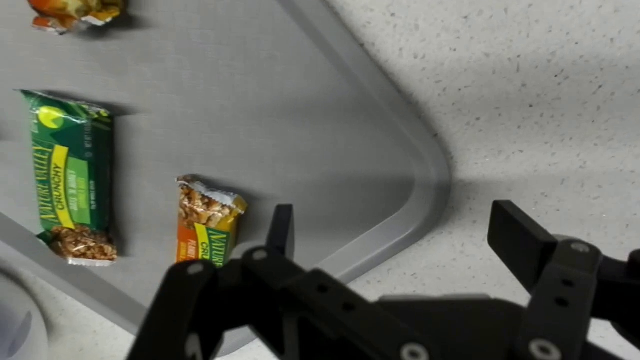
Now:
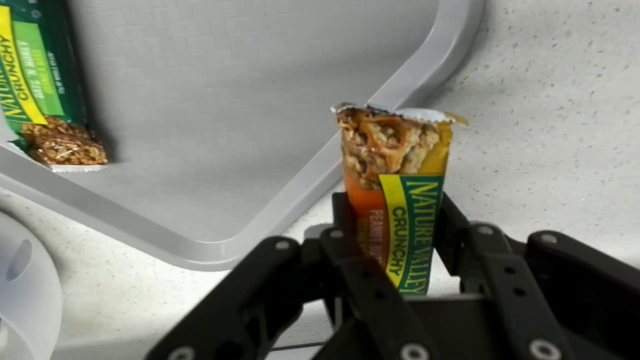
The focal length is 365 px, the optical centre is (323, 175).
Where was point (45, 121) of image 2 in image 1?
[73, 226]
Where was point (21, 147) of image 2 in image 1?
[45, 240]
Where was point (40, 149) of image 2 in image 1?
[61, 242]
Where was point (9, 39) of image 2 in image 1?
[61, 167]
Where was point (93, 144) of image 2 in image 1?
[108, 244]
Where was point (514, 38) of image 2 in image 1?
[474, 214]
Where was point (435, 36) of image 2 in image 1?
[409, 206]
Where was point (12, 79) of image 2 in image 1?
[55, 193]
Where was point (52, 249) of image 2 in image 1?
[47, 314]
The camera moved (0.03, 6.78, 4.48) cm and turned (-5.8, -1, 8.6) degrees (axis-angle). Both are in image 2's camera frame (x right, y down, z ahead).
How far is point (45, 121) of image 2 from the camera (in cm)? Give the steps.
Match in image 1: (73, 226)
Lens distortion: small
Corrected for the turn = (73, 226) rotated by (5.8, 1, -8.6) degrees = (93, 224)
Disparity in y = 224 - 121 = 103 px
Pixels from centre = 224 - 175 = 49 px
Depth = (focal length * move down - pixels from centre * move ahead) / disparity = (365 * 6.78 - 49 * 4.48) / 103 = (2474.7 - 219.52) / 103 = 2255.18 / 103 = 21.9 cm
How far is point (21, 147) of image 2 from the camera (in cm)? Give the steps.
Match in image 1: (45, 240)
Lens distortion: small
Corrected for the turn = (45, 240) rotated by (5.8, 1, -8.6) degrees = (69, 241)
Disparity in y = 241 - 147 = 94 px
Pixels from centre = 241 - 175 = 66 px
Depth = (focal length * move down - pixels from centre * move ahead) / disparity = (365 * 6.78 - 66 * 4.48) / 94 = (2474.7 - 295.68) / 94 = 2179.02 / 94 = 23.2 cm
